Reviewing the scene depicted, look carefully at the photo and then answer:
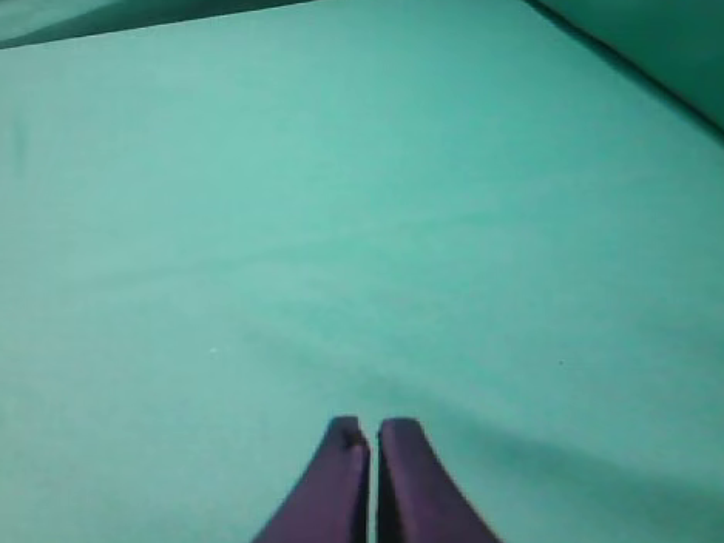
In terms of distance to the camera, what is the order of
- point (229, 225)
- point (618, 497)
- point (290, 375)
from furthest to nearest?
point (229, 225), point (290, 375), point (618, 497)

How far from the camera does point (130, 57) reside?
0.565 metres

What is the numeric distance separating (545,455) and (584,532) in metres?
0.030

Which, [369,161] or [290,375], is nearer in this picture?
[290,375]

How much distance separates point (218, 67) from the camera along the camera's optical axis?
53.4cm

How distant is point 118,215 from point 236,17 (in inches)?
10.03

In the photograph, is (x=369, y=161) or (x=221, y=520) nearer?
(x=221, y=520)

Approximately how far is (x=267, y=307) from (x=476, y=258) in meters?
0.099

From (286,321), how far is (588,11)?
0.928ft

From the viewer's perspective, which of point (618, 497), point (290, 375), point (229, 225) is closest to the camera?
point (618, 497)

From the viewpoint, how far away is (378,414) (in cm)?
29.2

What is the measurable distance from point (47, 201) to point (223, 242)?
0.389 feet

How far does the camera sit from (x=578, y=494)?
10.19 inches

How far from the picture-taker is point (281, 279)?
356 mm

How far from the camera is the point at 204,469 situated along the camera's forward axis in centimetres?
28.1

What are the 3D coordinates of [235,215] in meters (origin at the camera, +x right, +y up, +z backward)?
(-0.067, 0.030, -0.398)

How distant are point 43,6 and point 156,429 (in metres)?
0.477

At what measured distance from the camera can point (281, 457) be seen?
28.1cm

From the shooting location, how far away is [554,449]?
0.272 metres

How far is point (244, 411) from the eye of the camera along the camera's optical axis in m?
0.299

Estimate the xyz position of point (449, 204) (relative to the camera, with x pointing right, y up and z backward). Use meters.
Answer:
(0.045, 0.034, -0.384)

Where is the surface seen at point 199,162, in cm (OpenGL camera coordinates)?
(-9.4, 6.3, -44.0)

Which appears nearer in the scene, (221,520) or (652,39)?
(221,520)
